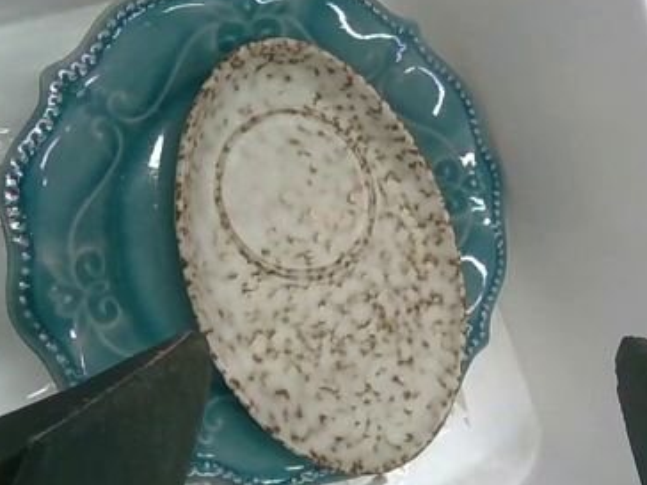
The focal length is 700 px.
**From the image, estimate how long the cream plate at (319, 253) really is. Measure in cm. Number only.**
17.2

**What's the z-distance of the light blue plate at (86, 189) from the camera in cm? Number only.**
23.7

**Measure how far the light blue plate at (86, 189) and the cream plate at (319, 253) are from each other. Measure in cm. Number only.**
8.6

